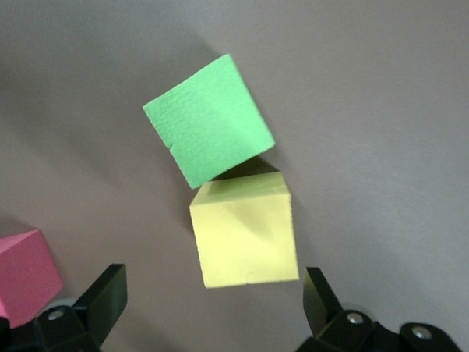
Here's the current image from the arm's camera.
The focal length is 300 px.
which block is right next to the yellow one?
the green cube
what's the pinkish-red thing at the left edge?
It's a pinkish-red cube, partly cut off by the frame.
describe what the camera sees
Green, yellow and pinkish-red cubes on a plain grey surface, with two black gripper fingers at the bottom of the frame.
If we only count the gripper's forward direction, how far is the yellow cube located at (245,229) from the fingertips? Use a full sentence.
For the fingertips to be even with the yellow cube located at (245,229), the arm must advance 0.028m.
